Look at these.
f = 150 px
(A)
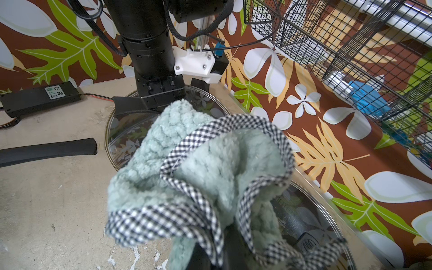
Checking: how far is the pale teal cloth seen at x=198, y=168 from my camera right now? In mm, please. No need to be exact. 79 millimeters
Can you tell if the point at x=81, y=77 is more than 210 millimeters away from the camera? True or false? True
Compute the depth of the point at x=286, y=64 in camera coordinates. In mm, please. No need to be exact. 464 millimeters
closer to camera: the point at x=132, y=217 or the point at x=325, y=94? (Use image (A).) The point at x=132, y=217
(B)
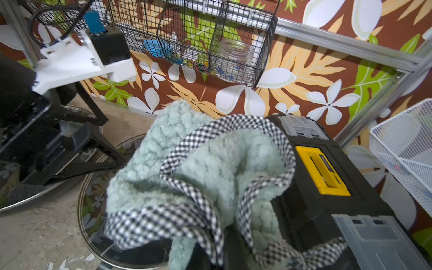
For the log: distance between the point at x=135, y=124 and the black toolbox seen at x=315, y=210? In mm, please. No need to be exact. 601 millimeters
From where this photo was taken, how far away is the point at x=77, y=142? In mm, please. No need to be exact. 141 millimeters
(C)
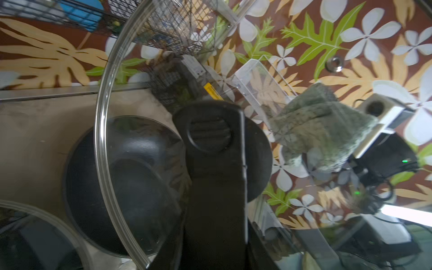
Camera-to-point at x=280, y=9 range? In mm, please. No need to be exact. 598 millimeters
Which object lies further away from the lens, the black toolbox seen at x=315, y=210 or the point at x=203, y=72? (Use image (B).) The point at x=203, y=72
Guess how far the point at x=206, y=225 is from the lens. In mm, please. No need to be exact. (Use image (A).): 69 millimeters
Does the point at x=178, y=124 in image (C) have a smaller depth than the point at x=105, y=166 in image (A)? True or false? True
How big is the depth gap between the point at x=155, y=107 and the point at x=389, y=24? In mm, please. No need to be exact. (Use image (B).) 306 millimeters
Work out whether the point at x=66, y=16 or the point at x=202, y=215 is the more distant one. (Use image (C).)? The point at x=66, y=16
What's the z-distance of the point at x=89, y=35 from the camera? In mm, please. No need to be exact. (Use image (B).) 145 millimeters
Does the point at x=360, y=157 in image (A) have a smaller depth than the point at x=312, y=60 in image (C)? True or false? True
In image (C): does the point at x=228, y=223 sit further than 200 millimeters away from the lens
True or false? False
